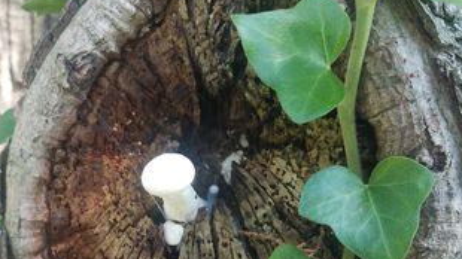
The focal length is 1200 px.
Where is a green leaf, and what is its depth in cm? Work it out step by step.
Position in the image: (371, 209)
Edges: (300, 201), (418, 213)
Span in the image = sqrt((418 - 300)**2 + (213 - 201)**2) = 119 px
Actual span ~ 4.3 cm
Distance = focal length * actual span / span in the image = 1200 * 4.3 / 119 = 43.4 cm
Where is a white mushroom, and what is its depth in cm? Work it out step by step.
Position in the image: (173, 186)
Edges: (157, 157), (191, 221)
Span in the image = sqrt((191 - 157)**2 + (221 - 157)**2) = 72 px
Actual span ~ 2.9 cm
Distance = focal length * actual span / span in the image = 1200 * 2.9 / 72 = 48.3 cm
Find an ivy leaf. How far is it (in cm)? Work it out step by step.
Position in the image: (298, 54)
Edges: (286, 9), (316, 118)
Span in the image = sqrt((316 - 286)**2 + (118 - 9)**2) = 113 px
Actual span ~ 4.2 cm
Distance = focal length * actual span / span in the image = 1200 * 4.2 / 113 = 44.6 cm
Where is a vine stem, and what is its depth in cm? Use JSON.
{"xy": [350, 137], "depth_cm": 46.5}
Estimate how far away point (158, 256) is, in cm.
52.1
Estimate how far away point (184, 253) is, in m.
0.516
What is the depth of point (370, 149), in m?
0.476
